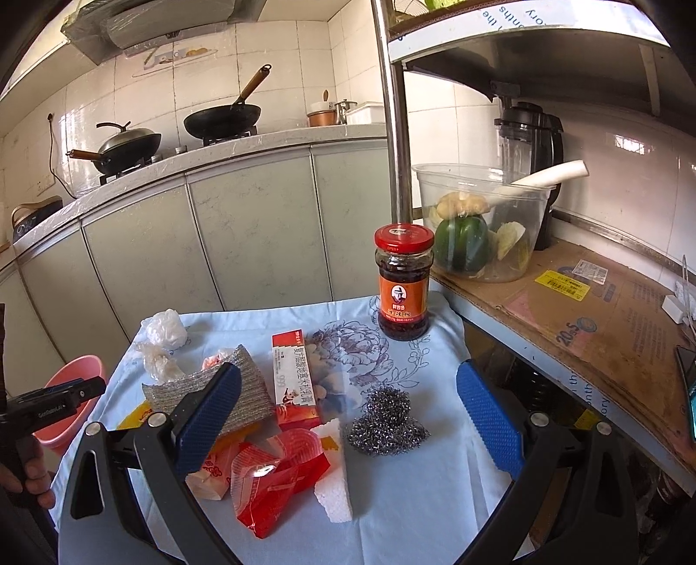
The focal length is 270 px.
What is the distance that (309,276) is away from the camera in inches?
37.39

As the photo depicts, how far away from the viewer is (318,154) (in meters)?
0.782

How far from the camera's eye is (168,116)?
87.1 centimetres

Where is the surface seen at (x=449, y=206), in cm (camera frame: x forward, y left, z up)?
(34.7, -14.1, 11.2)

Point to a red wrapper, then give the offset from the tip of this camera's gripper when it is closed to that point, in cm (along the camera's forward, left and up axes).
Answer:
(279,483), offset (2.7, 5.3, -11.1)

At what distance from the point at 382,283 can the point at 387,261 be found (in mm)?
34

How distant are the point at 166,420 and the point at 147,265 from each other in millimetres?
834

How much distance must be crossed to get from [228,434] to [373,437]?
0.424 ft

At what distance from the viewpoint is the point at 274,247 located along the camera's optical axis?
84.9cm

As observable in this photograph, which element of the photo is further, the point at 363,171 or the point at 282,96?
the point at 282,96

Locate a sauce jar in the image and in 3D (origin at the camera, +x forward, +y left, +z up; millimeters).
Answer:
(405,283), at (290, -62, 4)

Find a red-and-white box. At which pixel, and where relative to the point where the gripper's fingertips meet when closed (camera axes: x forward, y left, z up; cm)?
(294,383), offset (13.4, 5.8, -6.4)

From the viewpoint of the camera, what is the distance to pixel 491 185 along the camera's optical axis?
0.958 ft

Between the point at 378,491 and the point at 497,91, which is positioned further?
the point at 497,91

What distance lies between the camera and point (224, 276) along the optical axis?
0.805 m

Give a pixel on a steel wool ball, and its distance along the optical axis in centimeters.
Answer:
(387, 422), 21.0 centimeters

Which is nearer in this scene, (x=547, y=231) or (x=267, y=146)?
(x=547, y=231)

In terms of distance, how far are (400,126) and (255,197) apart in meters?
0.529

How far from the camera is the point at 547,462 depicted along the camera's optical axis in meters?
0.043

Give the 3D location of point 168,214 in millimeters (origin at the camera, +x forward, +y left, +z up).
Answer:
(641, 532, 214)

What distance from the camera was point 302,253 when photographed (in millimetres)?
903
